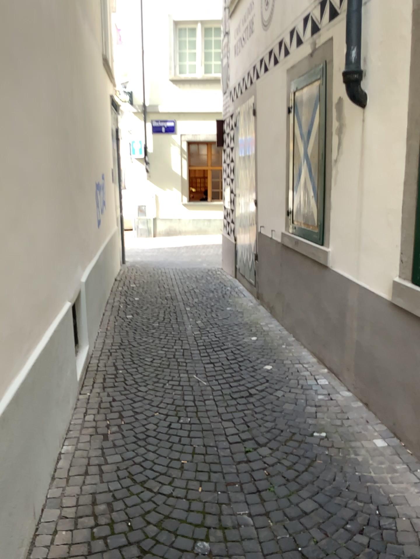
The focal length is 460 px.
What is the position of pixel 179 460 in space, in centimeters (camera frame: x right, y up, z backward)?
(-18, -112, -277)

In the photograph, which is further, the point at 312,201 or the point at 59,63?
the point at 312,201

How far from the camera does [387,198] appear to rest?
2.94m

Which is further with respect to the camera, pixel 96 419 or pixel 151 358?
pixel 151 358

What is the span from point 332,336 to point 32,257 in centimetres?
261

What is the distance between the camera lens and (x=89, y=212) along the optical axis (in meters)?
4.75

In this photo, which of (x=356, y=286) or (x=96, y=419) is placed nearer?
(x=96, y=419)

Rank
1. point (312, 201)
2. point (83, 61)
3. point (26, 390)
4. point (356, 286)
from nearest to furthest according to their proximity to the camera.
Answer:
point (26, 390) → point (356, 286) → point (312, 201) → point (83, 61)

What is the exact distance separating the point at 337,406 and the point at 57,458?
6.43 ft

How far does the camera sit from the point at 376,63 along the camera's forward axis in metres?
2.93

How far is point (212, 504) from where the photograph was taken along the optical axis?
2.39 metres

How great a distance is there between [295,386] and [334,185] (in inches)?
65.9

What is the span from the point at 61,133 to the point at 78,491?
7.35 feet

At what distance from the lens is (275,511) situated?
7.72 feet

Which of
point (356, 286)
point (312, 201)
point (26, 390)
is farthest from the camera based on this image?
point (312, 201)

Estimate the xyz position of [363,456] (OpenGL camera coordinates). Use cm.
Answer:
(92, -110, -277)

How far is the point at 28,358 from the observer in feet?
6.78

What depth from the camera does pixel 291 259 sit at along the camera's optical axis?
4.89m

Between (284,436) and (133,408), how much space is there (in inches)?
43.8

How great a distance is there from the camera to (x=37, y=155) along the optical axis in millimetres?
2441

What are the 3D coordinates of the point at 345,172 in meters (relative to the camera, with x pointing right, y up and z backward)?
(1.05, 0.78, -3.55)

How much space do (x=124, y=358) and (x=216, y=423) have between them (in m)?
1.45

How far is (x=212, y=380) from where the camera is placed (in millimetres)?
3967
